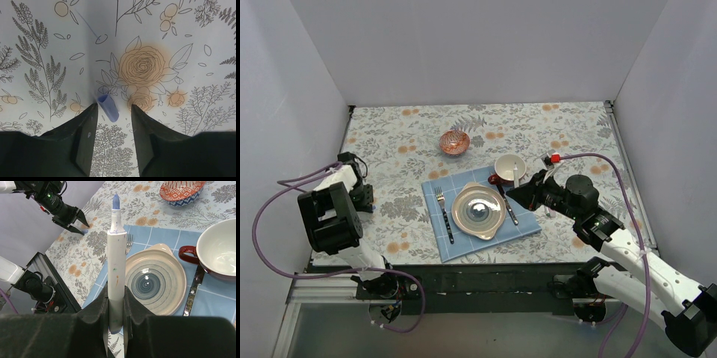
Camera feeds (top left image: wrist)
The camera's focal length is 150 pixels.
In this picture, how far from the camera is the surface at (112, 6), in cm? 9.9
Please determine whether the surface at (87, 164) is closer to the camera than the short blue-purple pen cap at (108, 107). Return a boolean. True
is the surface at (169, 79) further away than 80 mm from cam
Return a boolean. True
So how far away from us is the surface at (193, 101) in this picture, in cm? 15.5
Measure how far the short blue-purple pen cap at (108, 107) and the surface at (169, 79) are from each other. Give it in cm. 6.5
